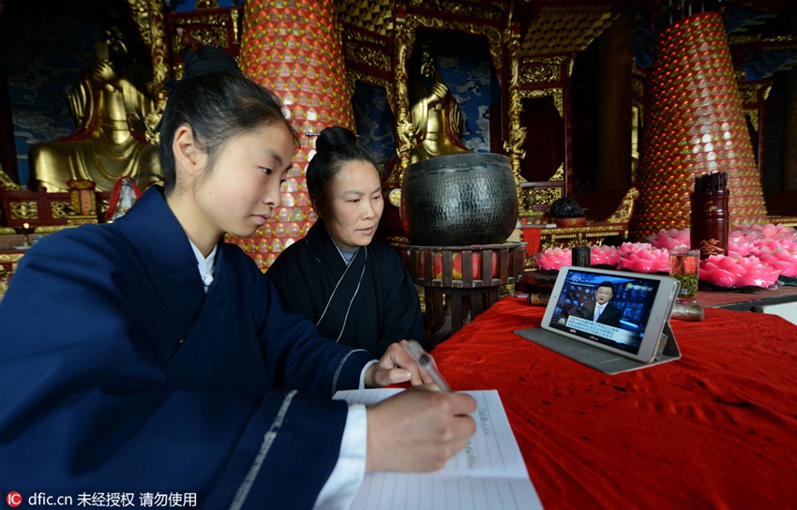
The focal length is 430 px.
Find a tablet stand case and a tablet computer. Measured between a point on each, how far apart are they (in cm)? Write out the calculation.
Tablet stand case: at (601, 354), depth ≈ 65.7 cm
Tablet computer: at (612, 309), depth ≈ 68.8 cm
Difference across the image ≈ 7.2 cm
Depth difference = 68.8 - 65.7 = 3.1 cm
Distance = sqrt(difference across the image^2 + depth difference^2) = sqrt(7.2^2 + 3.1^2) = 7.8 cm
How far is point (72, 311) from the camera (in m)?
0.466
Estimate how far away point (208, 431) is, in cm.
44.1
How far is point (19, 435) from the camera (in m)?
0.425
